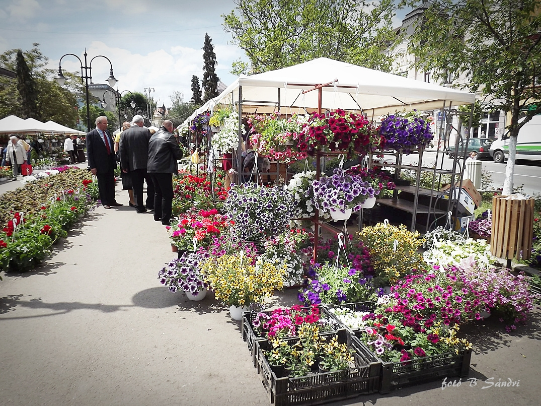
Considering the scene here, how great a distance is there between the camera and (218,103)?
7441mm

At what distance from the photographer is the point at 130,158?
7.12m

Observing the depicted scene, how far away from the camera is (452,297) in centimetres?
301

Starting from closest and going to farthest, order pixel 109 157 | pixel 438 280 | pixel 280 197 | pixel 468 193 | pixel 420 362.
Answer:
pixel 420 362 → pixel 438 280 → pixel 280 197 → pixel 468 193 → pixel 109 157

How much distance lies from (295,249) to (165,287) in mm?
1557

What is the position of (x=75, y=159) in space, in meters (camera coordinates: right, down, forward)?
(-11.83, -2.64, 21.88)

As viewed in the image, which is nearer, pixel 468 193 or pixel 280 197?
pixel 280 197

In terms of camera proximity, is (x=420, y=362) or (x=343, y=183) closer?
(x=420, y=362)

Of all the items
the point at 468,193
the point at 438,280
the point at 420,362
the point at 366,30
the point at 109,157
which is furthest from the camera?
the point at 366,30

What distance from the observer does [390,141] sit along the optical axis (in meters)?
5.04

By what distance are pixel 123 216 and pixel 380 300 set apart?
5842 mm

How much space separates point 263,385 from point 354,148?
7.50 feet

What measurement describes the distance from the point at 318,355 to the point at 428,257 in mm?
2119

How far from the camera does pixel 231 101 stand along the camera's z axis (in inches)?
269

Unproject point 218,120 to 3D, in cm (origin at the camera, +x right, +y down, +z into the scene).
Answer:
(-98, -154, 673)

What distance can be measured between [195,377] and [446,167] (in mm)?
19019

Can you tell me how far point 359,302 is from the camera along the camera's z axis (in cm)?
337

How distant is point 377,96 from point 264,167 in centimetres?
348

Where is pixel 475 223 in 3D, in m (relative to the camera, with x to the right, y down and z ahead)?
(3.28, 0.33, 5.77)

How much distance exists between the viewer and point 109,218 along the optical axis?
7.31 meters

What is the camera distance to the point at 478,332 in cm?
326

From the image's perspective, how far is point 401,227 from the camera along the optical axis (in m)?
4.46

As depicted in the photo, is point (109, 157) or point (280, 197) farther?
point (109, 157)
